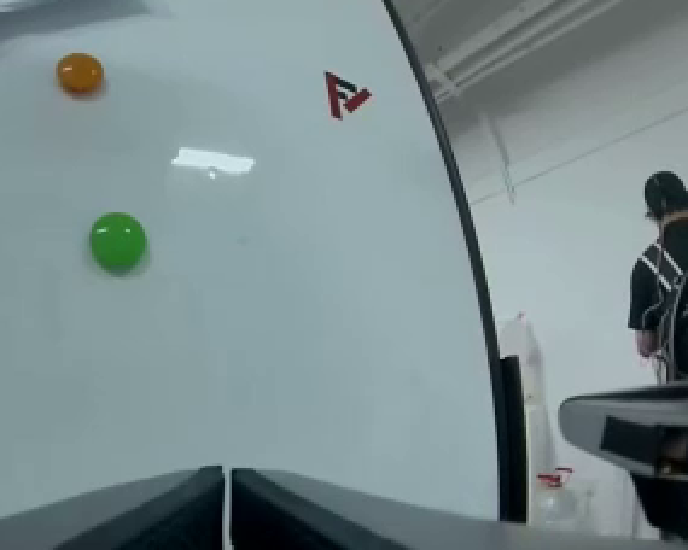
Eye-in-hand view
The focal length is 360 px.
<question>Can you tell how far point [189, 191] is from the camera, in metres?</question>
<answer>About 0.205m</answer>
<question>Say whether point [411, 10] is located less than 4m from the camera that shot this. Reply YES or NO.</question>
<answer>YES</answer>
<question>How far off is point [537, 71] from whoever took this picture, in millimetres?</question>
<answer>About 2375mm</answer>
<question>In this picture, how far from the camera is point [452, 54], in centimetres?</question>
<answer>About 218.4cm</answer>
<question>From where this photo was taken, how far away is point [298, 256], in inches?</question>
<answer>About 9.7in</answer>
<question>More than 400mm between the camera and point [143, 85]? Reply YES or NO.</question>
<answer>NO</answer>
